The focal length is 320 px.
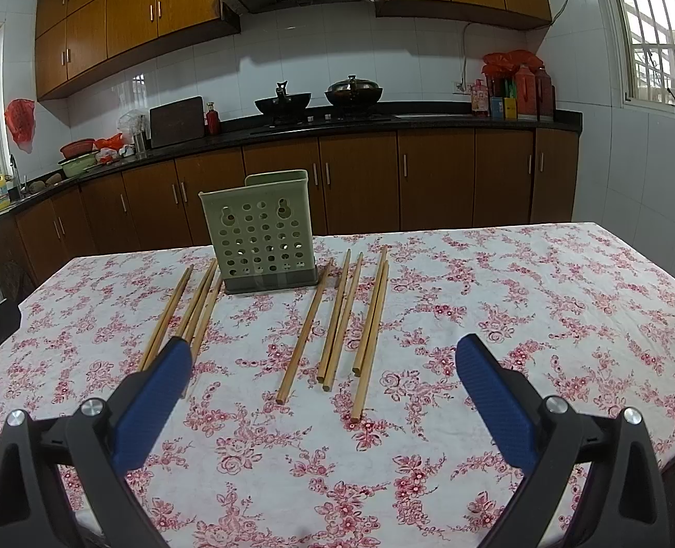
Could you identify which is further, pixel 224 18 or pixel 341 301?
pixel 224 18

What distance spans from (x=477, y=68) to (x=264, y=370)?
2.276 m

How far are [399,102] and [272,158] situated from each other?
3.202 feet

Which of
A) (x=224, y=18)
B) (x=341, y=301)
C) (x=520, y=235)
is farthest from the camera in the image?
(x=224, y=18)

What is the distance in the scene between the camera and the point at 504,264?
1.424 feet

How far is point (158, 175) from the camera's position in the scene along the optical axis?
1462 millimetres

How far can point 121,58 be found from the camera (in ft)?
4.383

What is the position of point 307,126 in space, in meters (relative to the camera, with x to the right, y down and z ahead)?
(-0.147, -0.730, 1.459)

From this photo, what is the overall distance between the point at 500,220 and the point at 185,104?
212.0cm

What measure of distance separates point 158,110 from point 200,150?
2.644 feet

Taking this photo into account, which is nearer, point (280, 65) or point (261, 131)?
point (261, 131)

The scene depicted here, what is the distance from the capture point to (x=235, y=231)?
0.379 m

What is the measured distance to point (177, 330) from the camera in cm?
35.0

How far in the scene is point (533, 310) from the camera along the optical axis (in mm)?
330

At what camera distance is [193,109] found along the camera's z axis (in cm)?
176.0

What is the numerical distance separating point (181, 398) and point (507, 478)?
28.2cm

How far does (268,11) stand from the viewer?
1501 mm

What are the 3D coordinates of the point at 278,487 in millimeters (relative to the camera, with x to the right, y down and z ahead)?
(-40, 153, 187)

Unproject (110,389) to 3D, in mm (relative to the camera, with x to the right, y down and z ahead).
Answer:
(-235, 127, 257)

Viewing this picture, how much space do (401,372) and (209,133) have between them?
208.1 cm

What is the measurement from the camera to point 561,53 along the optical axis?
1.249m

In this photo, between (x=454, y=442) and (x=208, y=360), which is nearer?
(x=454, y=442)

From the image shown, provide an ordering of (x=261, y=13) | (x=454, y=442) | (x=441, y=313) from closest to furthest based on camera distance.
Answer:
(x=454, y=442) < (x=441, y=313) < (x=261, y=13)
